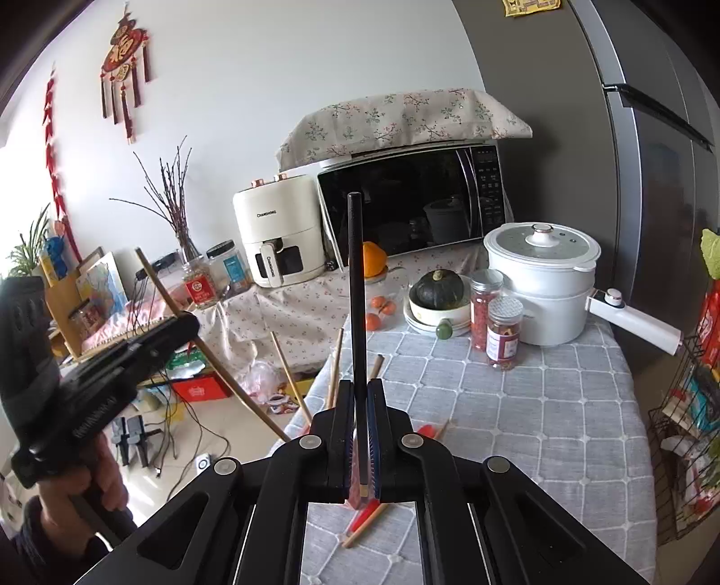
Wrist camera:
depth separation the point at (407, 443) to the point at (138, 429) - 27.1in
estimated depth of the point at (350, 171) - 21.8in
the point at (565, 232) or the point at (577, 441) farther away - the point at (565, 232)
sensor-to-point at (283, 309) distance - 29.9in
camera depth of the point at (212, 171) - 30.8in
